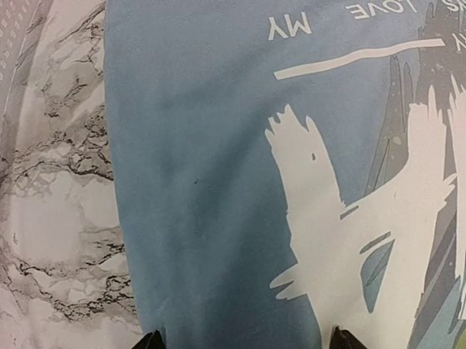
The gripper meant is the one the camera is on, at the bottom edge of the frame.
Should the hand be moved left or right to match up with the T-shirt near (308,146)?
Right!
Along the direction of approach, how far does the T-shirt near (308,146) lie ahead of the tips?
0.045 m or so.
What vertical offset, in the gripper frame, lies between the T-shirt near (308,146) and the gripper's approach axis?
0.063 m up.
